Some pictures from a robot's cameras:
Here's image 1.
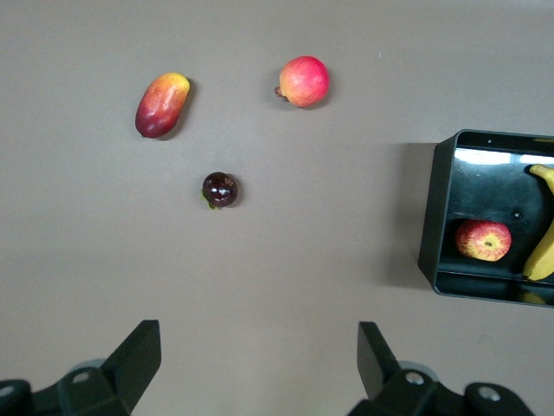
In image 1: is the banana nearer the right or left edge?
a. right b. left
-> a. right
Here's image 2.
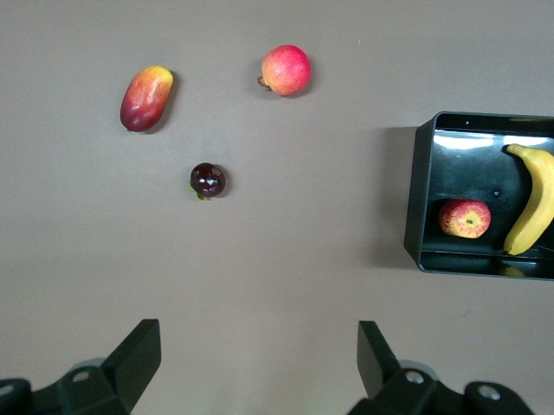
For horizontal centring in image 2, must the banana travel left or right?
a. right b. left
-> b. left
